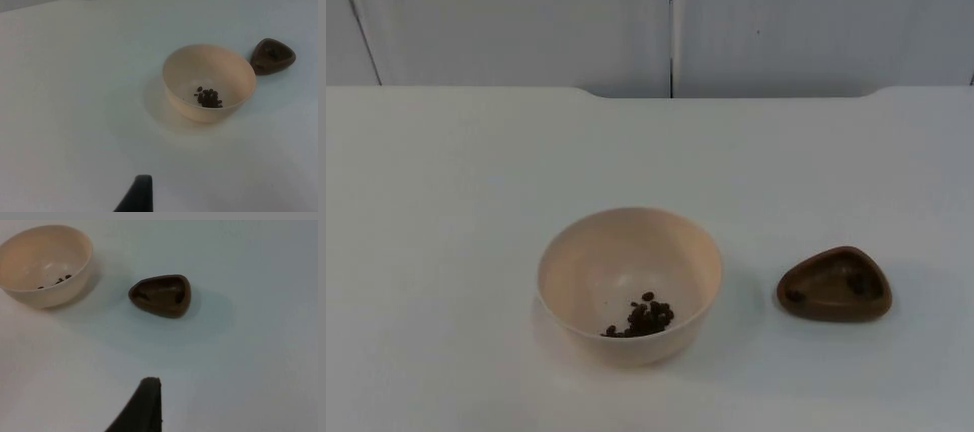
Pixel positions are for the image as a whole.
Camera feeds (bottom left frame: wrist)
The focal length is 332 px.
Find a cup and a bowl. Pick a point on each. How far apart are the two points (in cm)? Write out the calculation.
Cup: pixel (164, 308), depth ~ 48.2 cm
Bowl: pixel (33, 259), depth ~ 54.6 cm
Offset across the image ~ 22.8 cm
Depth offset = 54.6 - 48.2 = 6.4 cm
Total distance = sqrt(offset across the image**2 + depth offset**2) = sqrt(22.8**2 + 6.4**2) = 23.7 cm
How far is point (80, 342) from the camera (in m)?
0.470
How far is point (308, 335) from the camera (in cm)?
46.9
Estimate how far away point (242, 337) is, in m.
0.469
